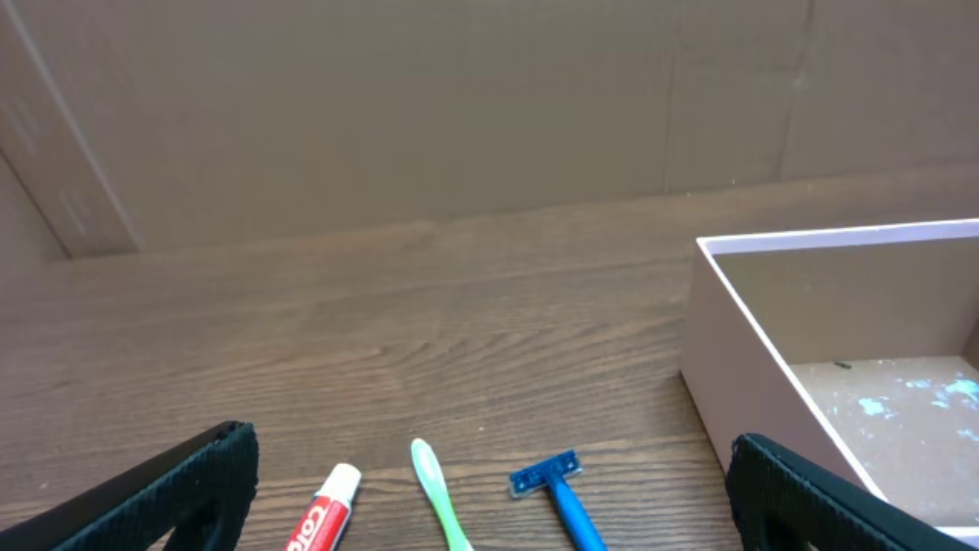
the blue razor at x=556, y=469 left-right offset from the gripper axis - right by 3.7 cm
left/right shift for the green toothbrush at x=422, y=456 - left by 4.0 cm
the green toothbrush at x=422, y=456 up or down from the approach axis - down
